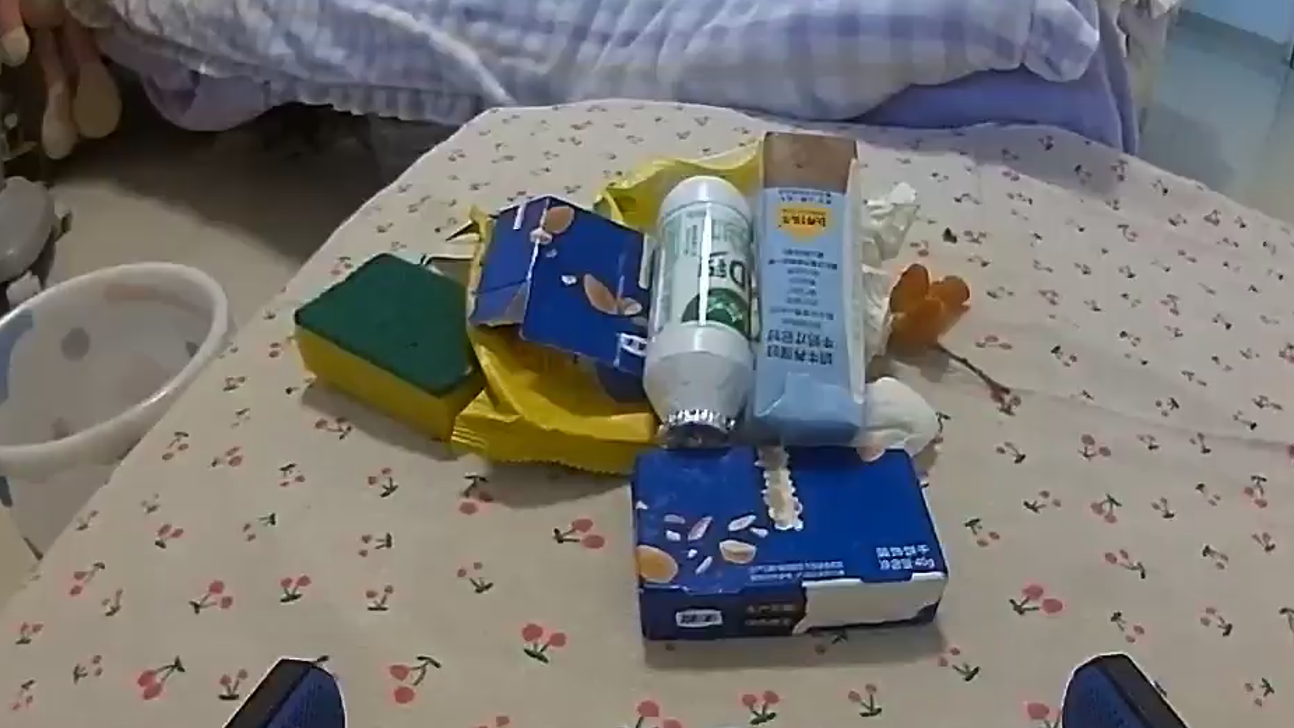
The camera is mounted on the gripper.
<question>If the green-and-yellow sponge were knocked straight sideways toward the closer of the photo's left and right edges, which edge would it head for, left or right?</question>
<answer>Left.</answer>
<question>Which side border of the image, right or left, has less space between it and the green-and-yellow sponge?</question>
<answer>Left.</answer>
